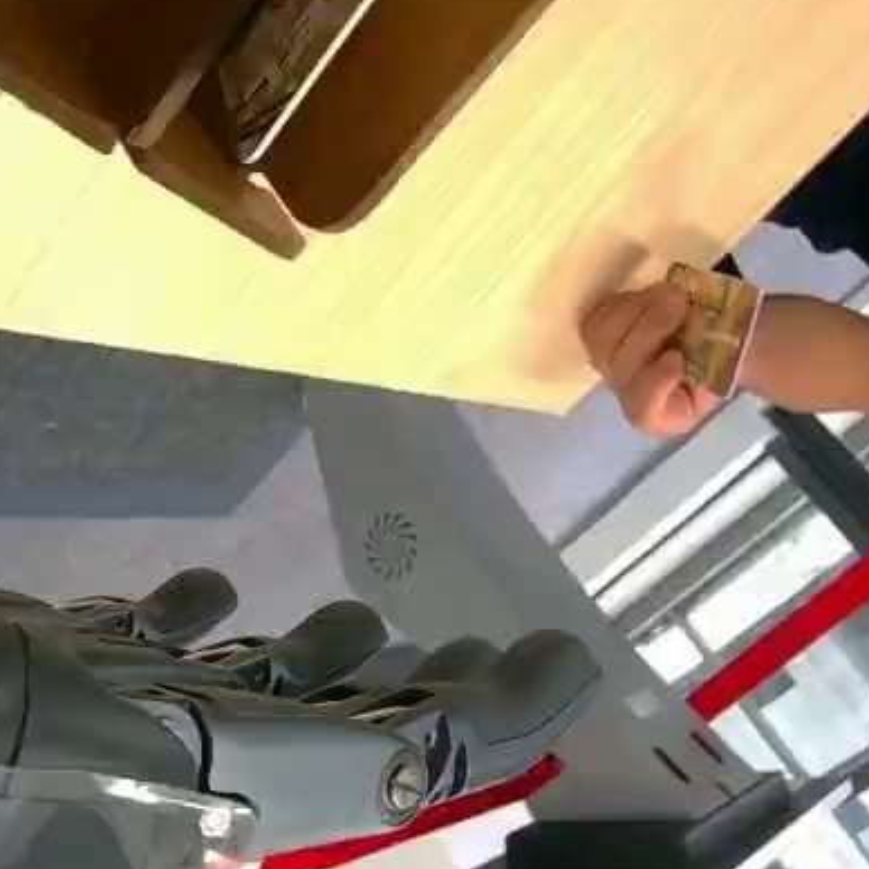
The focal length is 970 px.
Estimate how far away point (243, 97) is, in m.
0.13
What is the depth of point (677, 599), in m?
3.90
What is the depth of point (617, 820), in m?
1.07
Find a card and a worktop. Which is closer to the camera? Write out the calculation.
Card: pixel (717, 323), depth ≈ 50.4 cm
Worktop: pixel (545, 180), depth ≈ 41.8 cm
Comparison: 41.8 < 50.4
Answer: worktop
